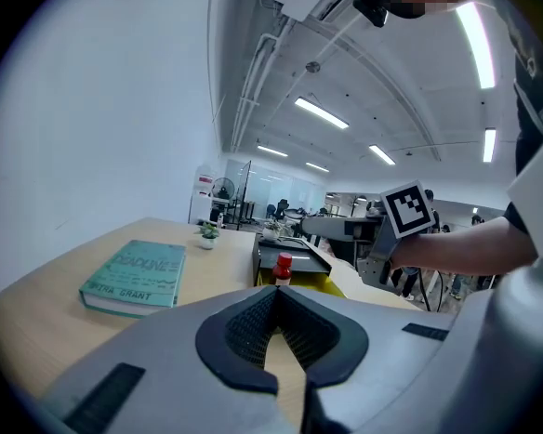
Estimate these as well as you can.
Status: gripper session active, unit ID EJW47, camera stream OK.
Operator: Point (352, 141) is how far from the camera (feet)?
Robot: About 13.8 feet from the camera.
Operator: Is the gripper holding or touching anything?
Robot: No, the gripper's jaws look empty.
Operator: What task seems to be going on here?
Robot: Possibly handling items on a table
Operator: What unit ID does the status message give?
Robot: The unit ID is EJW47.
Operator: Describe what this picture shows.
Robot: A wide-angle view over a gripper's dark jaws shows a wooden table with a teal book, a small potted plant, a red bottle and a black and yellow box, in a large white room with strip lights and people in the background.
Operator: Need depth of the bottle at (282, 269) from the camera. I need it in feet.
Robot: About 1.0 feet from the camera.
